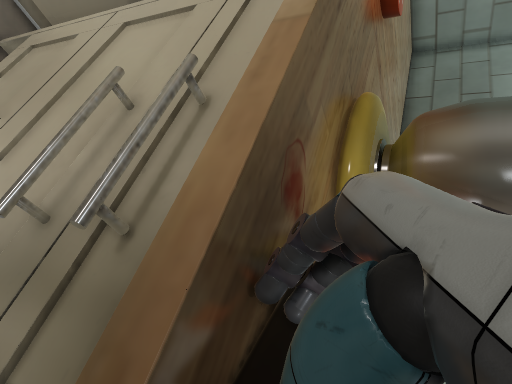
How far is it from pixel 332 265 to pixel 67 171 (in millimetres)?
304

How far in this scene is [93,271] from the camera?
28.2 centimetres

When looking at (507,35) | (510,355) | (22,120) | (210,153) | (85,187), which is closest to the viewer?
(510,355)

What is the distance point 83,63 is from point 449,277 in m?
0.64

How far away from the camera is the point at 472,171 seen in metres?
0.36

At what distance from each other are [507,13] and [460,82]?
0.788 ft

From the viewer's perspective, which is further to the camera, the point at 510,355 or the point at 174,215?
the point at 174,215

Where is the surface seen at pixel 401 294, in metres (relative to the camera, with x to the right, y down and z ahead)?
(0.036, 0.025, 0.086)

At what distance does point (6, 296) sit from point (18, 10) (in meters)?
0.97

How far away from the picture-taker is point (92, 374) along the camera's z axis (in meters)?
0.17

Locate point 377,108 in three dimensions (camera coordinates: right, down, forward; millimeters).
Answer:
(159, -109, 463)

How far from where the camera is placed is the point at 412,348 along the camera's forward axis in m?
0.08

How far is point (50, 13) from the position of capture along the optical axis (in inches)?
33.31

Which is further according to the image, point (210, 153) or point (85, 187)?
point (85, 187)

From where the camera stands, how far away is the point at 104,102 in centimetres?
47.6

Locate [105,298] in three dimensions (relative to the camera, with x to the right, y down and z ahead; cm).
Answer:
(-11.1, 7.8, 26.1)

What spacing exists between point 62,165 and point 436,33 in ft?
3.98

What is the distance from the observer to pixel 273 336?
246 millimetres

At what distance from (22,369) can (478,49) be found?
1.37 metres

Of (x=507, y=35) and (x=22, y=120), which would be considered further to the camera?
(x=507, y=35)

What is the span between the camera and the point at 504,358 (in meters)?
0.06

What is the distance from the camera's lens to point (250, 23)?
471 mm

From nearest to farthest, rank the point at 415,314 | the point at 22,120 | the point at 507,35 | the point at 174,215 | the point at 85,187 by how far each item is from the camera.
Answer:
the point at 415,314 < the point at 174,215 < the point at 85,187 < the point at 22,120 < the point at 507,35
